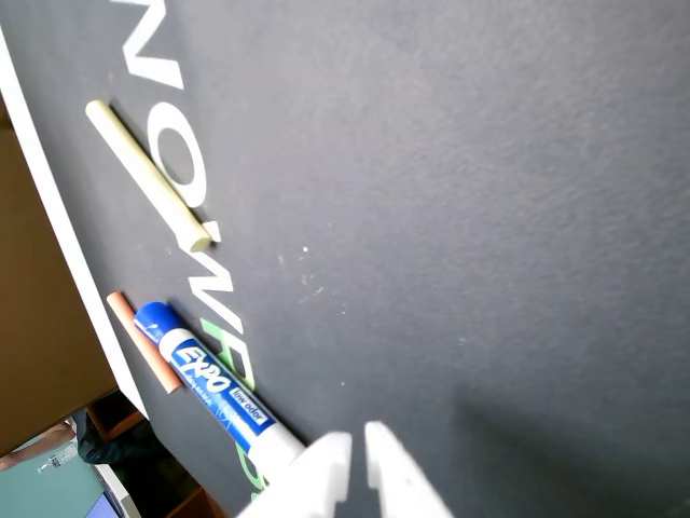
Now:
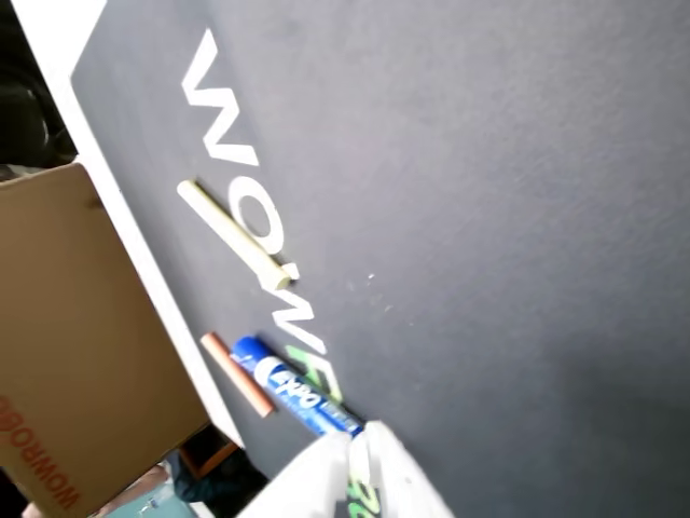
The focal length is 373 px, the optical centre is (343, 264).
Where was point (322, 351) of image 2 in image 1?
[240, 330]
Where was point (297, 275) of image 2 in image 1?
[218, 237]
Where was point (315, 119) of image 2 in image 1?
[257, 31]
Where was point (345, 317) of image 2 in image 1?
[269, 295]
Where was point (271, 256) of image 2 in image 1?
[190, 209]
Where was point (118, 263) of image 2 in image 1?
[26, 198]
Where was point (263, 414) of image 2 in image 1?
[169, 390]
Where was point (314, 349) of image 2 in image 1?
[231, 326]
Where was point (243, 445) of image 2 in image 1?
[148, 417]
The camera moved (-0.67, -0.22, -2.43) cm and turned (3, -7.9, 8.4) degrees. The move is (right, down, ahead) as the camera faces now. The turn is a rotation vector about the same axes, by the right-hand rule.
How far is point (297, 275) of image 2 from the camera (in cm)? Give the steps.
Same point in image 1: (218, 237)
Lens distortion: small
Without the rotation = (218, 237) rotated by (-3, 7.9, -8.4) degrees = (272, 271)
Shift in x = 272 - 297 = -25 px
Pixels from centre = 272 - 343 = -71 px
Depth = (focal length * move right - pixels from centre * move ahead) / shift = (373 * (-0.67) - (-71) * (-2.43)) / (-25) = (-249.91 - 172.53) / (-25) = -422.44 / (-25) = 16.9 cm
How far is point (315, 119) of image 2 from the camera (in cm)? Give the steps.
Same point in image 1: (257, 31)
Lens distortion: small
Without the rotation = (257, 31) rotated by (-3, 7.9, -8.4) degrees = (282, 73)
Shift in y = 73 - 119 = -46 px
Pixels from centre = 73 - 264 = -191 px
Depth = (focal length * move down - pixels from centre * move ahead) / shift = (373 * (-0.22) - (-191) * (-2.43)) / (-46) = (-82.06 - 464.13) / (-46) = -546.19 / (-46) = 11.9 cm
